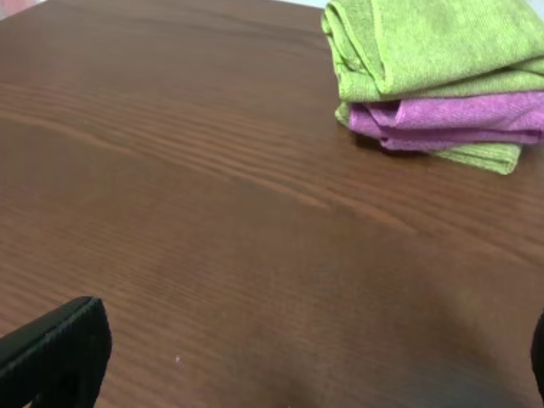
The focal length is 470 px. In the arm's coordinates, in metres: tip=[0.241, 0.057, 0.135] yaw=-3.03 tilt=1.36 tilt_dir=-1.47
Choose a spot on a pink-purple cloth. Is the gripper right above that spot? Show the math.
Pink-purple cloth: pixel (417, 123)
Going straight down, the gripper lands: below the picture
Gap right in the picture ≈ 0.075 m
Gap up in the picture ≈ 0.216 m
Picture right, in the arm's axes = (cos(yaw), sin(yaw)) = (cos(-3.03), sin(-3.03)) = (-0.994, -0.111)
Picture up, in the arm's axes = (-sin(yaw), cos(yaw)) = (0.111, -0.994)
Move = gap right * picture right + gap up * picture up = 0.075 * (-0.994, -0.111) + 0.216 * (0.111, -0.994) = (-0.051, -0.223) m
Target = tip + move = (0.241, 0.057) + (-0.051, -0.223) = (0.190, -0.166) m
Distance to move = sqrt((-0.051)^2 + (-0.223)^2) = 0.229 m
Lined up (within 0.02 m)? 0.229 >= 0.02, so no
